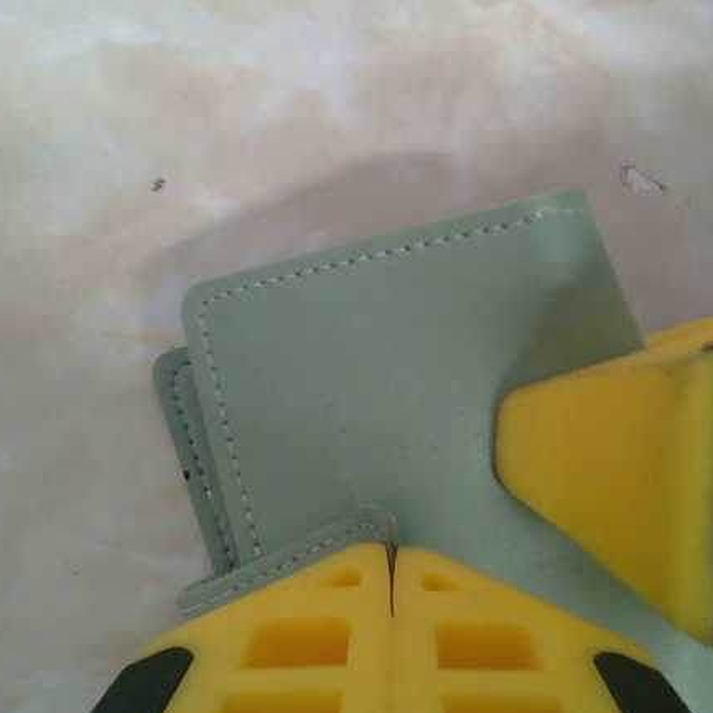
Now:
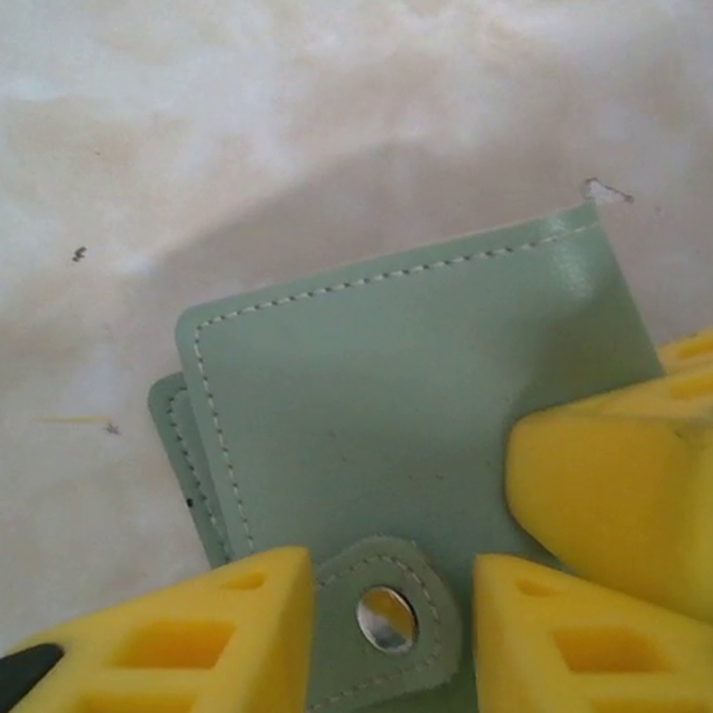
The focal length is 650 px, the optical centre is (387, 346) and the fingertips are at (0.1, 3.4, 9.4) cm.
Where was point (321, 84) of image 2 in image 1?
[391, 57]
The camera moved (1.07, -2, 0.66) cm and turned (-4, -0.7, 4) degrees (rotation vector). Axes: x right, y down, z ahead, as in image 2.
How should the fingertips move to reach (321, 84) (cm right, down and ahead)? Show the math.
Match in image 1: (391, 57)
Lens distortion: small
Without the rotation = (391, 57) rotated by (4, 0.7, -4) degrees = (377, 1)
Disparity in y = 1 - 84 = -83 px
Pixels from centre = 1 - 346 = -345 px
Depth = (focal length × move down - pixels from centre × move ahead) / disparity = (650 × (-2) - (-345) × 0.66) / (-83) = (-1300 - (-227.7)) / (-83) = -1072.3 / (-83) = 12.9 cm
Right of the camera = (x - centre x) × depth / focal length = (321 - 387) × 12.9 / 650 = -1.3 cm
Down from the camera = (y - centre y) × depth / focal length = (84 - 346) × 12.9 / 650 = -5.2 cm
Offset = (right, down, depth) - fingertips = (-1.3, -5.2, 12.9) - (0.1, 3.4, 9.4) = (-1.4, -8.6, 3.5) cm
Is that point where the fingertips would close? no
